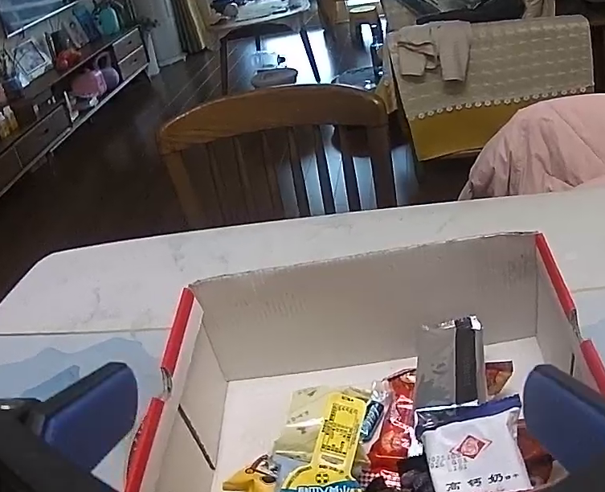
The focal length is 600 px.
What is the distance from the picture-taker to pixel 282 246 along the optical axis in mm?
691

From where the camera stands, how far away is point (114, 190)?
2.845 meters

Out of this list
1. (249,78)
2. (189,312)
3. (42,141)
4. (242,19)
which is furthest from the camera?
(249,78)

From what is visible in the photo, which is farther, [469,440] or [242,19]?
[242,19]

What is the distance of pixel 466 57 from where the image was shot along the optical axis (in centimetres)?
186.2

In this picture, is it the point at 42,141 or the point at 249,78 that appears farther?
the point at 249,78

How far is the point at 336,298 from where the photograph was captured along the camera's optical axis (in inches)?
18.44

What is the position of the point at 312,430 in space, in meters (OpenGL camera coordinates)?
(0.006, -0.125, -0.395)

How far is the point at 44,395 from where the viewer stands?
1.808 feet

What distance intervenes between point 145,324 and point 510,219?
1.350 feet

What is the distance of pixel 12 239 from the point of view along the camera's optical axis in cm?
263.1

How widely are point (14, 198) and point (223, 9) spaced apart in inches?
69.52

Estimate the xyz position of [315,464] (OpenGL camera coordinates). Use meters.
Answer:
(0.007, -0.139, -0.365)

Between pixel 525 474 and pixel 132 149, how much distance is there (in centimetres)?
323.6

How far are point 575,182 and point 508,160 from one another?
108mm

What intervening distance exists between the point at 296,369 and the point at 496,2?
187.4 centimetres

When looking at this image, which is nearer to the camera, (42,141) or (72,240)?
(72,240)

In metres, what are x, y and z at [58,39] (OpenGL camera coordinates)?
(-1.707, 1.409, -3.738)

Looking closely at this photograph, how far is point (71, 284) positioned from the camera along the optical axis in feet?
2.356

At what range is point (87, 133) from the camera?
12.201 ft

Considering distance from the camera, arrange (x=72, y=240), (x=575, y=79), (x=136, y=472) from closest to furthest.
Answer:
(x=136, y=472)
(x=575, y=79)
(x=72, y=240)

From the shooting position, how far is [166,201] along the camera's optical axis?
2.654 m

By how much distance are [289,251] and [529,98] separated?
154.2cm
